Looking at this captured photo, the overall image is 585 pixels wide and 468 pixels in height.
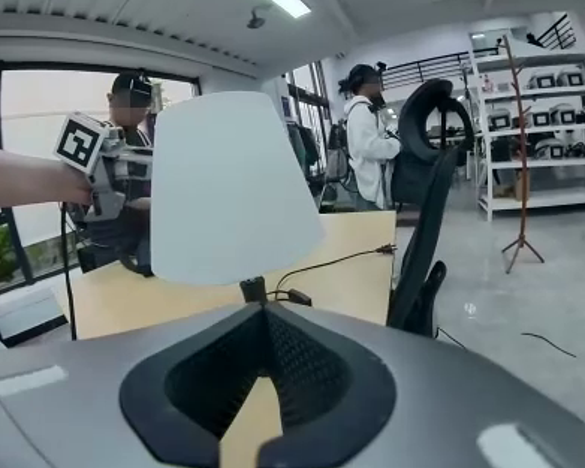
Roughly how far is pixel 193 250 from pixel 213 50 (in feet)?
12.03

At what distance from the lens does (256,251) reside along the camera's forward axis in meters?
0.19

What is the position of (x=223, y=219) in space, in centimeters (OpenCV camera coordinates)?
(-5.6, -1.1, 18.0)

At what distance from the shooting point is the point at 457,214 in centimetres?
265.5

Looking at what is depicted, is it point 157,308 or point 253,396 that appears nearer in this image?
point 253,396

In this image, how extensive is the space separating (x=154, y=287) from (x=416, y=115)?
76.1 cm

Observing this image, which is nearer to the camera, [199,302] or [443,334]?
[199,302]

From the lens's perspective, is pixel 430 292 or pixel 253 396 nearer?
pixel 253 396

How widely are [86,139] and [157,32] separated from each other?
297.7cm

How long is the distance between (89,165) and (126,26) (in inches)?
111.80

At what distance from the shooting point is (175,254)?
0.610ft

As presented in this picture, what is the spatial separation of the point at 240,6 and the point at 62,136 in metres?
2.85

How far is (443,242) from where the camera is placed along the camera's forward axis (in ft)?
7.00

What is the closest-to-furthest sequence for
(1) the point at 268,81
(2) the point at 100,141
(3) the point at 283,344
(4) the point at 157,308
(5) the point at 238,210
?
(3) the point at 283,344 → (5) the point at 238,210 → (2) the point at 100,141 → (4) the point at 157,308 → (1) the point at 268,81

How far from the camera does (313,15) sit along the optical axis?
2.09 metres

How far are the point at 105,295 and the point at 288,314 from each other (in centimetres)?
70.2

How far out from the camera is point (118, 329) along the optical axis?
397 millimetres

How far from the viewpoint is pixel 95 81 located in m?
1.57

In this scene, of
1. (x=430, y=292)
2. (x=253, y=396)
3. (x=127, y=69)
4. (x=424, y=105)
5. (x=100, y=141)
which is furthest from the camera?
(x=127, y=69)

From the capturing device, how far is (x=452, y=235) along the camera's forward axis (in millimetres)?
2214

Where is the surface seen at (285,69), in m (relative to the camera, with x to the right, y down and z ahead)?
(-0.064, -2.839, 3.280)

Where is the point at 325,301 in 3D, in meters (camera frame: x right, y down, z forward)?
(0.067, 0.136, 0.459)

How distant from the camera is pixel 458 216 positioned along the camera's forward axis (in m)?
2.60
